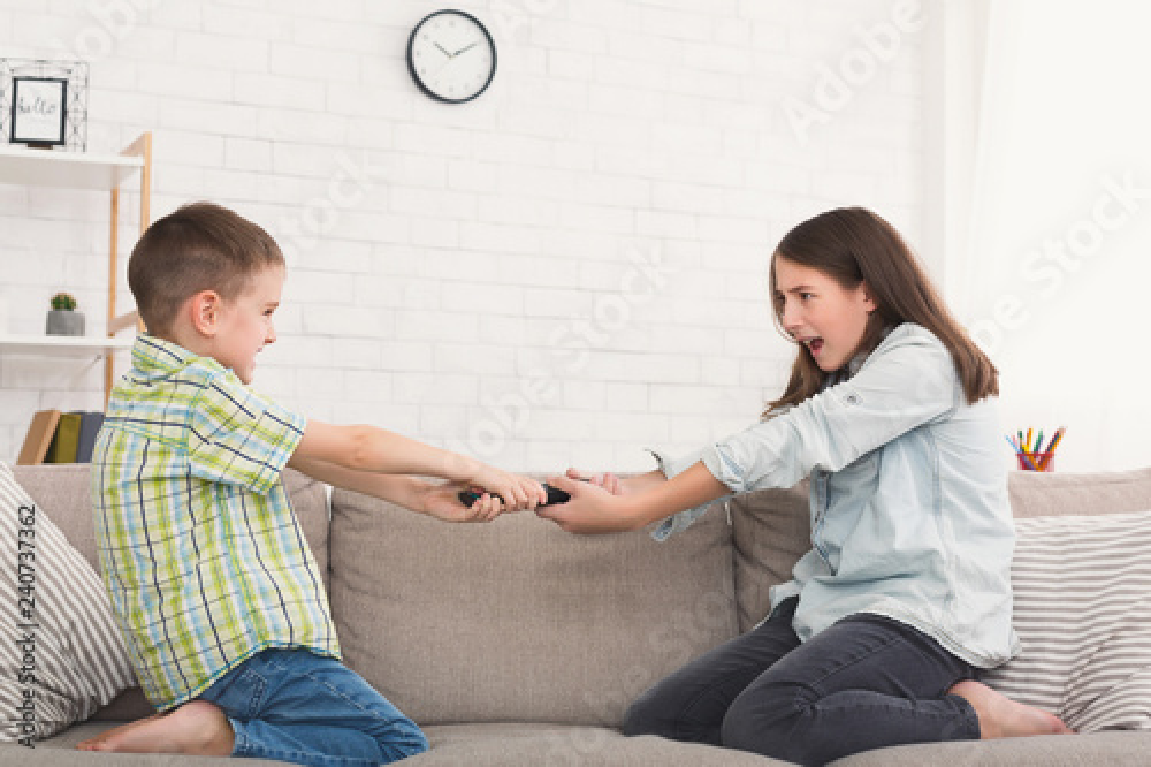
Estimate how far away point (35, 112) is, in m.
3.314
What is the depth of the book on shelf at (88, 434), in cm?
313.5
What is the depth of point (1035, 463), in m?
3.348
